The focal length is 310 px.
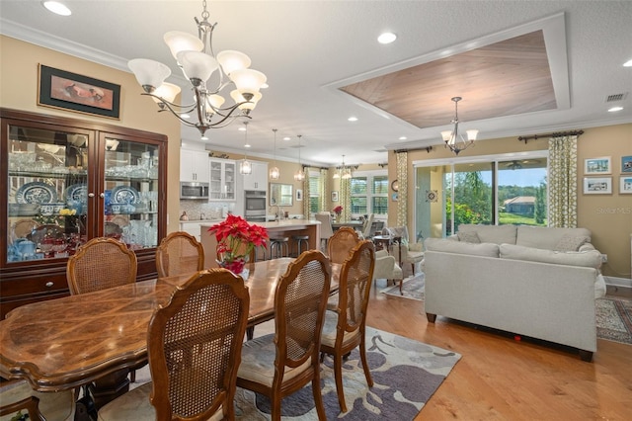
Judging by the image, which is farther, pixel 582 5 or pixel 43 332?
pixel 582 5

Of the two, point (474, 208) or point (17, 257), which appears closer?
point (17, 257)

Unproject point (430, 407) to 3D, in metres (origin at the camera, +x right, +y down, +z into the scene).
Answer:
(0.75, 1.29, 2.05)

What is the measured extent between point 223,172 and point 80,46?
4816mm

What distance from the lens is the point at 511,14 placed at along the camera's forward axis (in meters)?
2.25

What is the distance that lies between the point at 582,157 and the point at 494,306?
4.11 metres

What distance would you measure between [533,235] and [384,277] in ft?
8.94

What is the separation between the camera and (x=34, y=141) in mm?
2510

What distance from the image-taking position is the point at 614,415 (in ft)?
6.48

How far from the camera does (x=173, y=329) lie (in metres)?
1.04

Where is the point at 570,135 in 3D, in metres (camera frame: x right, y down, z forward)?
(4.46, -1.31, 5.48)

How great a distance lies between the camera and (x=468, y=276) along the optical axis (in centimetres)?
323

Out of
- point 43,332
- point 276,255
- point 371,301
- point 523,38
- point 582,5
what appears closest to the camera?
point 43,332

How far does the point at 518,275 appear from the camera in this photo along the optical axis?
295 cm

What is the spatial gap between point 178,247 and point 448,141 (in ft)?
12.8

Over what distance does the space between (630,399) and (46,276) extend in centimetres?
439

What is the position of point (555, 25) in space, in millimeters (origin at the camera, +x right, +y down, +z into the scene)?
(1831, -1415, 2389)

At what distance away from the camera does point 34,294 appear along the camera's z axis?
2436 millimetres

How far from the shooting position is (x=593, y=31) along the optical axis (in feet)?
8.17

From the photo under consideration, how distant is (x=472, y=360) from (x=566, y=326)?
89 cm

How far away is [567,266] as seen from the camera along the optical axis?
8.94 ft

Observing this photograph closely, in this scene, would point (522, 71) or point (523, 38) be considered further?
point (522, 71)

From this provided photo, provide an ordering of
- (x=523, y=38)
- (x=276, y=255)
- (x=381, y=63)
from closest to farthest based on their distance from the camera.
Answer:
1. (x=523, y=38)
2. (x=381, y=63)
3. (x=276, y=255)
